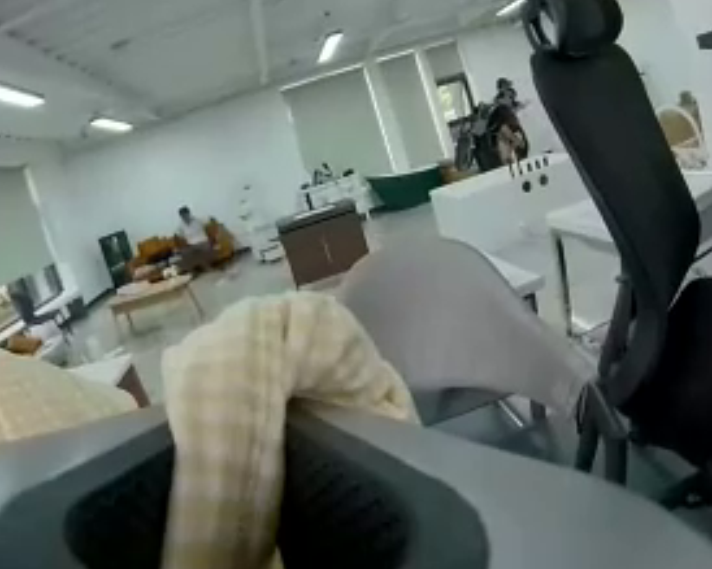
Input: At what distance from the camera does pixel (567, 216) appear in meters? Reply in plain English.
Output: Roughly 1.51 m.
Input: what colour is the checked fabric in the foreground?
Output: It's pale yellow or cream.
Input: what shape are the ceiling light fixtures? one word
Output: Rectangular
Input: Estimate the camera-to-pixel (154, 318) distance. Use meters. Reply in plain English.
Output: I'd say 4.23 m.
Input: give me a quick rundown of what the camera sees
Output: A tilted view of a bright, white-walled office with ceiling lights and window blinds. Checked fabric is draped over a dark grey object up close, with office seating behind it on the right. Further back there's a person sitting by a low table, a dark cabinet and a motorcycle.
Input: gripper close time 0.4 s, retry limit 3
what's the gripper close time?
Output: 0.4 s
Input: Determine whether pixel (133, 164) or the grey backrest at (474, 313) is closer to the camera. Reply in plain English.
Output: Closer: the grey backrest at (474, 313)
